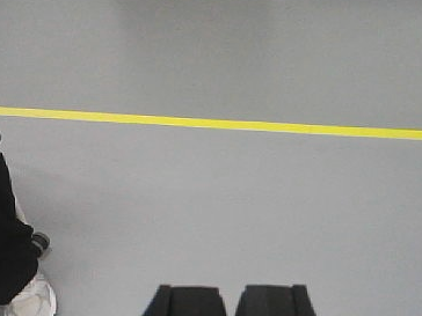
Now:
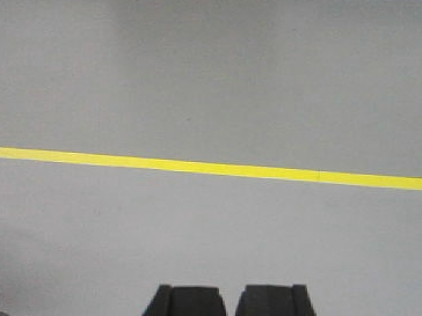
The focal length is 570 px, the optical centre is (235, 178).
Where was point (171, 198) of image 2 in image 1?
[180, 147]
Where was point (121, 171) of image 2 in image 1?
[134, 126]
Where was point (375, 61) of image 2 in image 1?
[362, 34]
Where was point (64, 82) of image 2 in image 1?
[78, 55]
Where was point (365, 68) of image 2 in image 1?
[354, 40]
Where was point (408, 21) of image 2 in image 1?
[394, 0]
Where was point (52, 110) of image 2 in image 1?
[69, 78]
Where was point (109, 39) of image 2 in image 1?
[117, 18]
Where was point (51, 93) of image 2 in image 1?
[66, 63]
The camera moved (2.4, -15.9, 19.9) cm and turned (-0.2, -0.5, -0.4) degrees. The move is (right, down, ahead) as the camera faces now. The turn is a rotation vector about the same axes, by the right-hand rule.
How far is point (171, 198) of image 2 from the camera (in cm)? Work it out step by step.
Same point in image 1: (180, 147)
Lens distortion: small
Without the rotation = (180, 147) rotated by (0.2, 0.5, 0.4) degrees = (185, 145)
Shift in y = 145 − 198 = -53 px
Pixels from centre = 145 − 178 = -33 px
Depth = (focal length × move down − pixels from centre × move ahead) / shift = (570 × (-15.9) − (-33) × 19.9) / (-53) = (-9063 − (-656.7)) / (-53) = -8406.3 / (-53) = 158.6 cm
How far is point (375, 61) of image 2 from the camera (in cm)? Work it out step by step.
Same point in image 1: (362, 34)
Lens distortion: small
Without the rotation = (362, 34) rotated by (0.2, 0.5, 0.4) degrees = (368, 33)
Shift in y = 33 − 61 = -28 px
Pixels from centre = 33 − 178 = -145 px
Depth = (focal length × move down − pixels from centre × move ahead) / shift = (570 × (-15.9) − (-145) × 19.9) / (-28) = (-9063 − (-2885.5)) / (-28) = -6177.5 / (-28) = 220.6 cm
